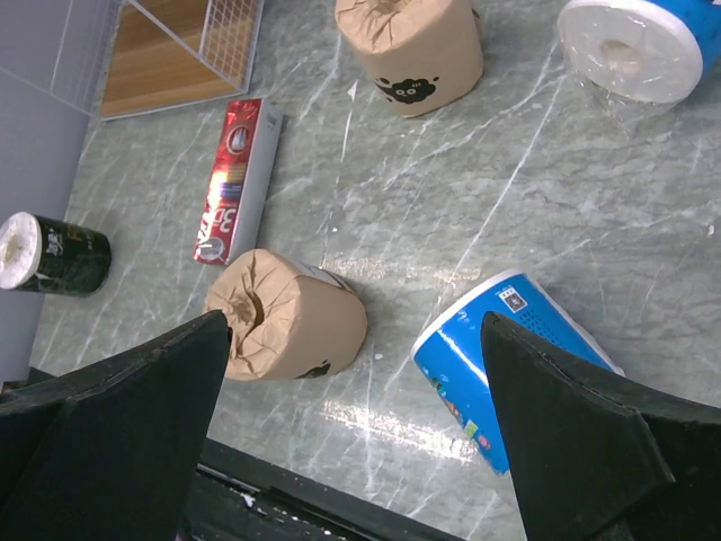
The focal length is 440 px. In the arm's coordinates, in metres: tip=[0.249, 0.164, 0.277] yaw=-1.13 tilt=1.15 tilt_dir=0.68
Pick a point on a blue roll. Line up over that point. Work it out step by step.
Blue roll: pixel (446, 352)
Where the gripper would land: (474, 343)
Offset right in the image: about -0.020 m
Offset up in the image: about -0.006 m
Image right, in the arm's axes = (cos(yaw), sin(yaw)) = (cos(-1.13), sin(-1.13)) = (0.427, -0.904)
Image up, in the arm's axes = (-sin(yaw), cos(yaw)) = (0.904, 0.427)
Move = offset right * image right + offset up * image up = -0.020 * (0.427, -0.904) + (-0.006) * (0.904, 0.427) = (-0.014, 0.016) m
Goal = tip + move = (0.249, 0.164) + (-0.014, 0.016) = (0.235, 0.180) m
Length of the move = sqrt((-0.014)^2 + 0.016^2) = 0.021 m
Lined up before the move (within 0.02 m)? 0.021 >= 0.02, so no
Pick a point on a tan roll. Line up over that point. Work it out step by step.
Tan roll: pixel (417, 45)
Where the gripper would land: (474, 343)
Offset right in the image: about -0.036 m
Offset up in the image: about 0.237 m
Image right, in the arm's axes = (cos(yaw), sin(yaw)) = (cos(-1.13), sin(-1.13)) = (0.427, -0.904)
Image up, in the arm's axes = (-sin(yaw), cos(yaw)) = (0.904, 0.427)
Move = offset right * image right + offset up * image up = -0.036 * (0.427, -0.904) + 0.237 * (0.904, 0.427) = (0.199, 0.134) m
Goal = tip + move = (0.249, 0.164) + (0.199, 0.134) = (0.448, 0.298) m
Length of the move = sqrt(0.199^2 + 0.134^2) = 0.240 m
Lined up before the move (within 0.02 m)? 0.240 >= 0.02, so no
